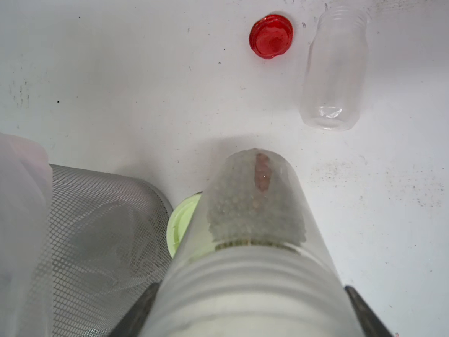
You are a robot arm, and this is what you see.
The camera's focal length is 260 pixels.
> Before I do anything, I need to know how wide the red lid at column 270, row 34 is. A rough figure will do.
0.07 m
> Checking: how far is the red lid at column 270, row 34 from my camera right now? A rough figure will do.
0.39 m
